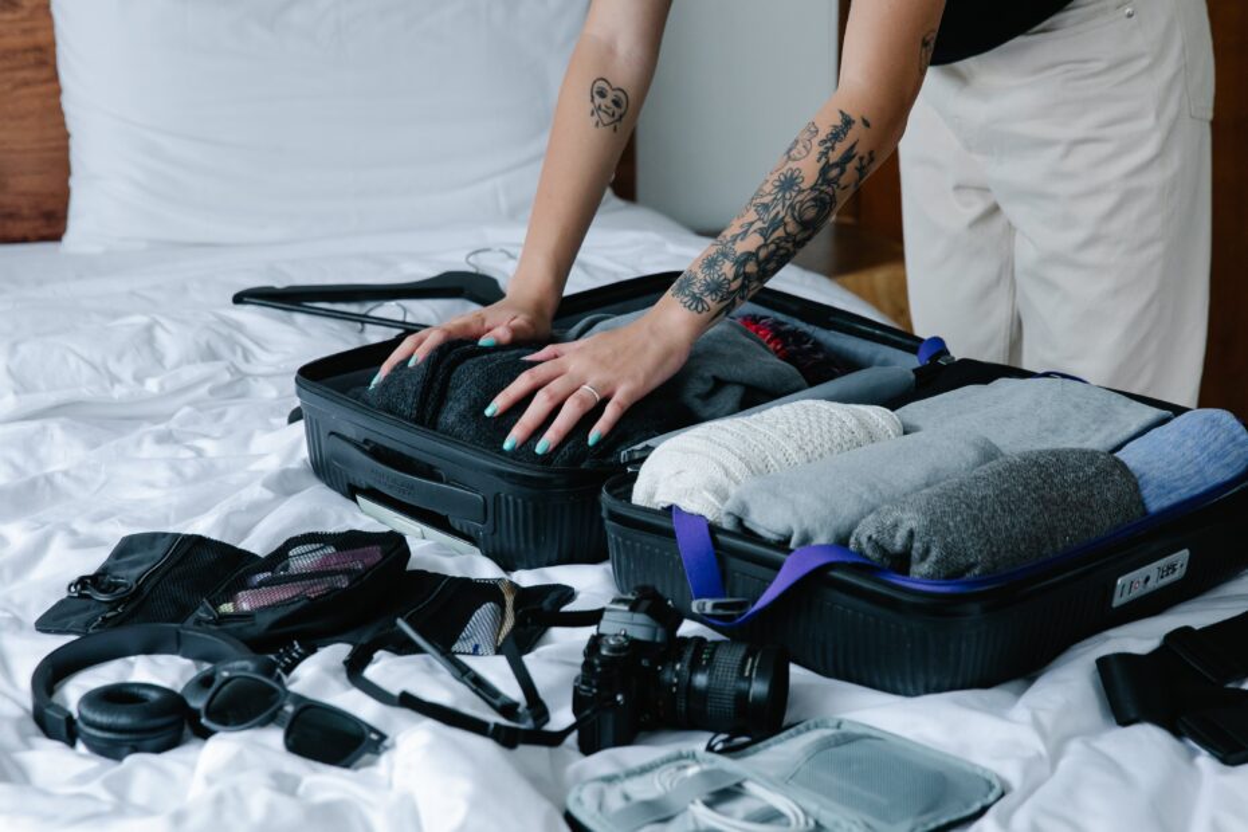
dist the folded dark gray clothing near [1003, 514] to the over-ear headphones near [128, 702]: 0.70 metres
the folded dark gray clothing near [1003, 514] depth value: 1.61 metres
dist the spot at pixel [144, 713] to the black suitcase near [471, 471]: 0.42 metres
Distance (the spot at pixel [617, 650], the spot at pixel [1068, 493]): 0.40 metres
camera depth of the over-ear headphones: 1.59 metres
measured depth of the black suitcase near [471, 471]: 1.85 metres
